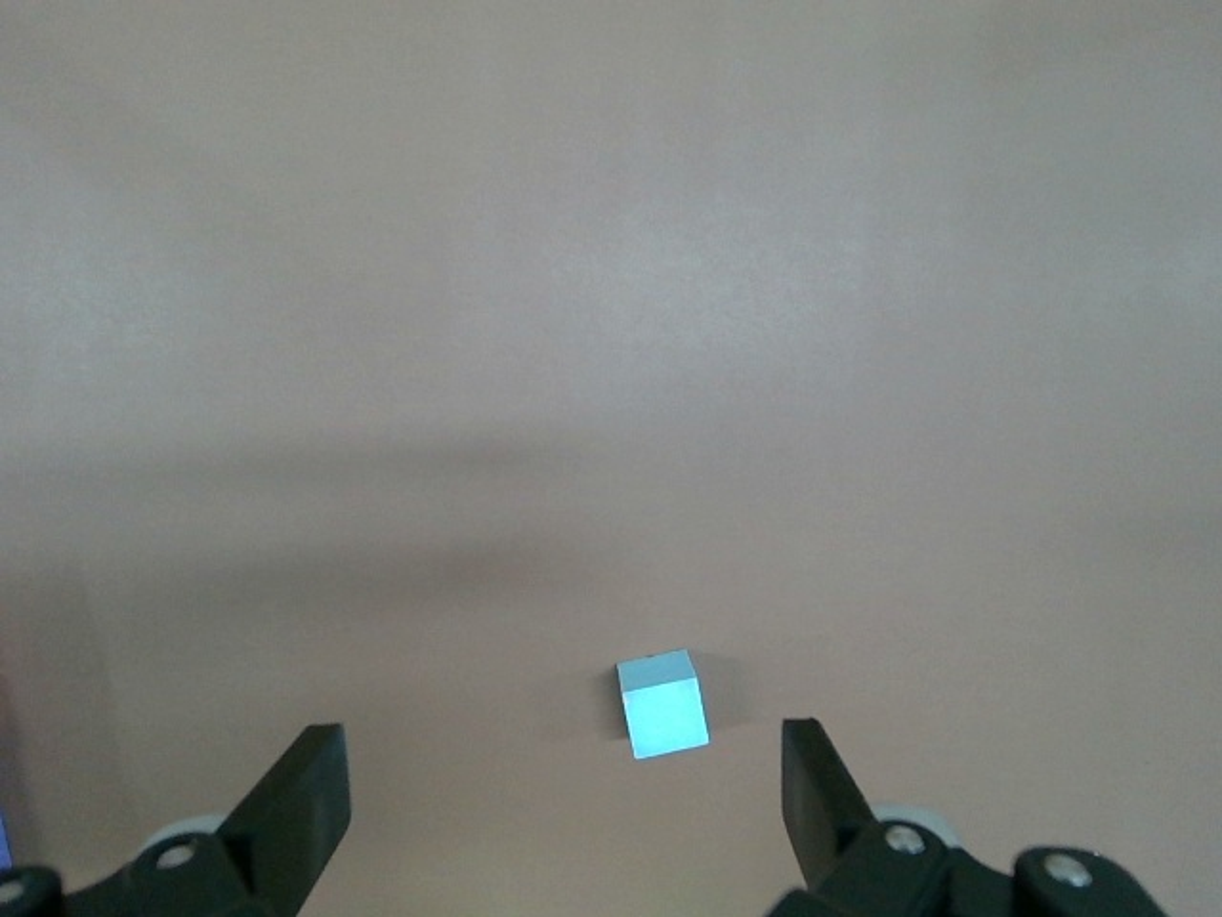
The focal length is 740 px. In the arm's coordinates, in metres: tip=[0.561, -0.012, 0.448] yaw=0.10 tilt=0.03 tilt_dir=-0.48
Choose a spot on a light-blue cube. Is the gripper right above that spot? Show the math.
Light-blue cube: at (659, 686)
Going straight down, the gripper lands at: (583, 461)
Gap right in the picture ≈ 0.059 m
Gap up in the picture ≈ -0.177 m
Picture right, in the arm's axes = (cos(yaw), sin(yaw)) = (cos(0.10), sin(0.10)) = (0.995, 0.100)
Picture up, in the arm's axes = (-sin(yaw), cos(yaw)) = (-0.100, 0.995)
Move = gap right × picture right + gap up × picture up = 0.059 × (0.995, 0.100) + (-0.177) × (-0.100, 0.995) = (0.076, -0.170) m
Target = tip + move = (0.561, -0.012) + (0.076, -0.170) = (0.637, -0.182) m
Length of the move = √(0.076² + (-0.170)²) = 0.186 m
Lined up (within 0.02 m)? 0.186 ≥ 0.02, so no
